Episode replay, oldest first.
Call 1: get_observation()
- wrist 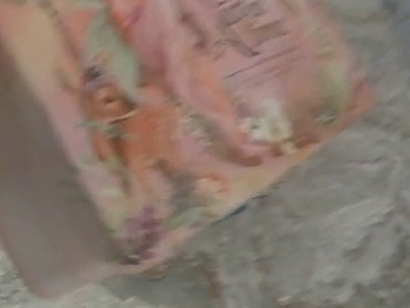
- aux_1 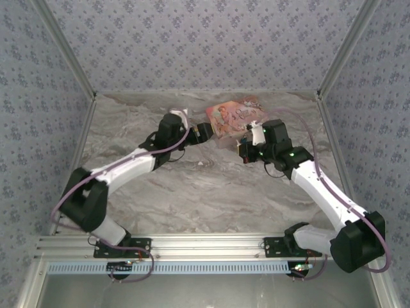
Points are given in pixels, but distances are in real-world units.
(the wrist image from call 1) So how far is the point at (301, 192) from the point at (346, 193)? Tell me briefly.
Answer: I get 61 mm.
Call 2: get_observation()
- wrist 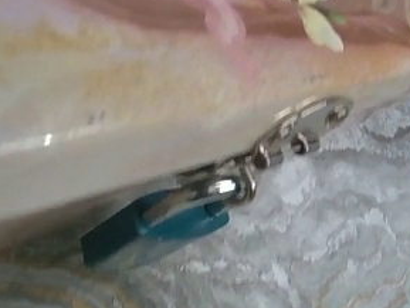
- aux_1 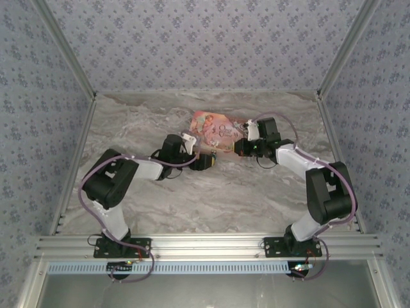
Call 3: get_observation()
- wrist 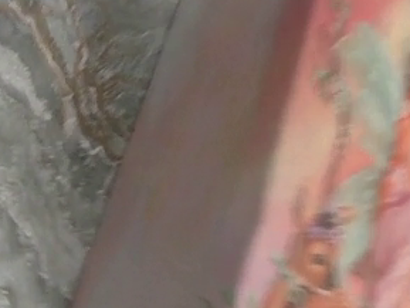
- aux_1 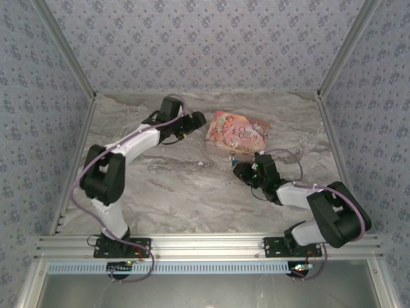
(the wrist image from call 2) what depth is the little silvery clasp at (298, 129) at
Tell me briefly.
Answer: About 96 mm.
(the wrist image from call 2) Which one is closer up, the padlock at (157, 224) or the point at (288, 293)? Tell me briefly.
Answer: Going with the padlock at (157, 224).
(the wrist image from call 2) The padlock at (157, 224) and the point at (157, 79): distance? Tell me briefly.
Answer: Around 56 mm, point to point.
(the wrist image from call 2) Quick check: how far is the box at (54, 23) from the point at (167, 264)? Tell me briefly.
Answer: My estimate is 107 mm.
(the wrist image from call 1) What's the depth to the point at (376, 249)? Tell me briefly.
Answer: 472 mm from the camera.
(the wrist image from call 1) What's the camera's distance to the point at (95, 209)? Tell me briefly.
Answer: Around 209 mm.
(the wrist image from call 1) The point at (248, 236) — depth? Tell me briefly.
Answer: It's roughly 377 mm from the lens.
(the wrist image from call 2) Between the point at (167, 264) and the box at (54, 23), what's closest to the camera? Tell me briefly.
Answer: Looks like the box at (54, 23).
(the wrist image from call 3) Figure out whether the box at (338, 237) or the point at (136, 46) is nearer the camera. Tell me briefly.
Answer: The box at (338, 237) is in front.
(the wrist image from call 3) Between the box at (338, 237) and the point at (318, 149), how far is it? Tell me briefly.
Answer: Roughly 30 mm in a straight line.
